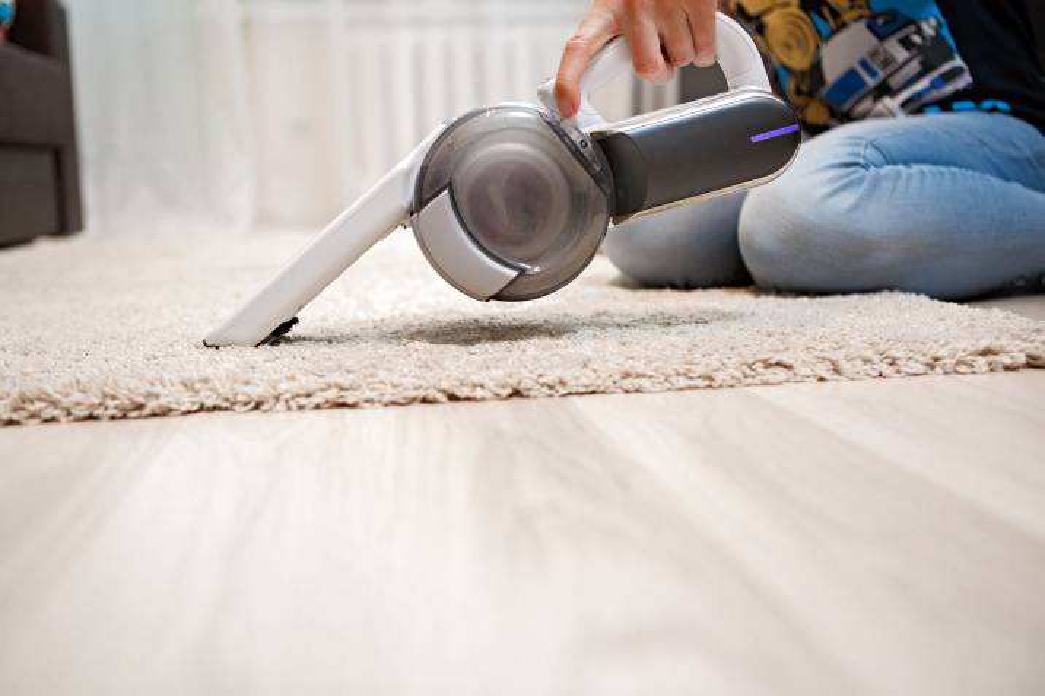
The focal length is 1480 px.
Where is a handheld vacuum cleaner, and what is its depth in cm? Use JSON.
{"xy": [540, 186], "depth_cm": 102.8}
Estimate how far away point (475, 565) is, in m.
0.719
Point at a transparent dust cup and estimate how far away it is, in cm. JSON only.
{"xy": [523, 193], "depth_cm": 103.0}
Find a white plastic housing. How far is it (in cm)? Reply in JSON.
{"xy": [326, 256], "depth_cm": 105.6}
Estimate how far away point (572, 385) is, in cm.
95.9
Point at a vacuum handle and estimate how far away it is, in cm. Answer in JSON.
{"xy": [619, 62], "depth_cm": 106.9}
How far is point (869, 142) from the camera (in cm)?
135.2
